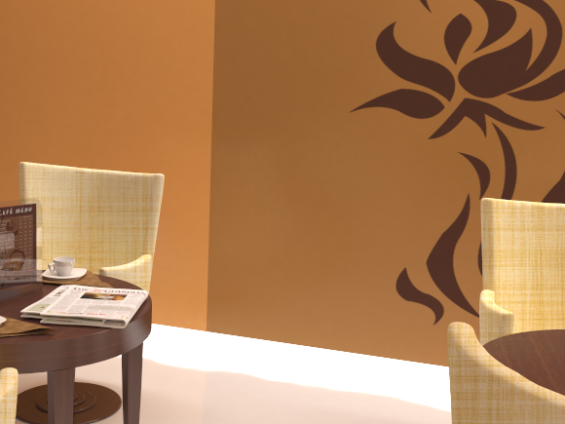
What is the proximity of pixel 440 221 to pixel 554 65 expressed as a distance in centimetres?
85

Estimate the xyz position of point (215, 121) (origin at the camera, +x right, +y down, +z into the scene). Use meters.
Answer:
(-0.33, -0.45, 4.30)

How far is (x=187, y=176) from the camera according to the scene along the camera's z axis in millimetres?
4396

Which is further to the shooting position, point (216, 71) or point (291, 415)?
point (216, 71)

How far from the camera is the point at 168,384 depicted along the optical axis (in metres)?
4.02

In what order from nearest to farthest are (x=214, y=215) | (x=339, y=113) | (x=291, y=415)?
(x=291, y=415) → (x=339, y=113) → (x=214, y=215)

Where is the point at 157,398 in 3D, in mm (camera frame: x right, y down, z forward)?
(-559, 829, 3851)

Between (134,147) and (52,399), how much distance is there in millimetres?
2119

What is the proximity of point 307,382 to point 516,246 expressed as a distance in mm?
1271

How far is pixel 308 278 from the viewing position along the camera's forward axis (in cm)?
428

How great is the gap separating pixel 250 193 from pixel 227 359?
2.79 ft

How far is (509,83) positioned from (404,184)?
65 cm

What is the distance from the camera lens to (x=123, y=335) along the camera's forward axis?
2.67 m

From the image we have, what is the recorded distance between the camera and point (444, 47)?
12.9 ft

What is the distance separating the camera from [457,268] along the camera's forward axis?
4.06 m

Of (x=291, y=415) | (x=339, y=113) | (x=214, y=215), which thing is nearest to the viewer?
(x=291, y=415)

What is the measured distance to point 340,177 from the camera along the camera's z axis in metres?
4.16

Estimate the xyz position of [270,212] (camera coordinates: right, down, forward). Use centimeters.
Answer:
(-6, 0, 429)

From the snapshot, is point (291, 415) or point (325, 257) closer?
point (291, 415)

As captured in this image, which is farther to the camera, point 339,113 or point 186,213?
point 186,213

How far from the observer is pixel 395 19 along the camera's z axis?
13.0 feet

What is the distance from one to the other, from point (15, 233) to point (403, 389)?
2.06 m

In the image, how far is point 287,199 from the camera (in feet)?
14.0
